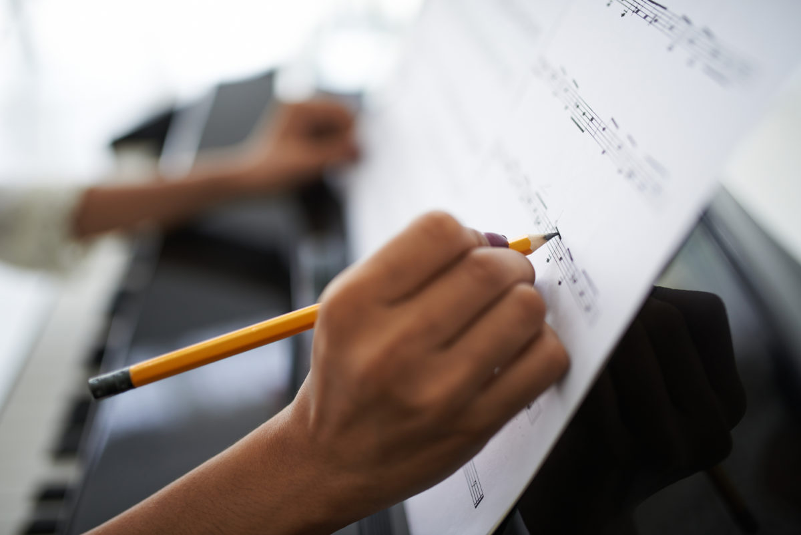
[INFO] true length of the yellow pencil near [243, 338] (centimeters): 17.5
[INFO] the yellow pencil near [243, 338] grip opening (centimeters): 0.7
[INFO] estimated depth of the yellow pencil near [243, 338] (centimeters): 19.2
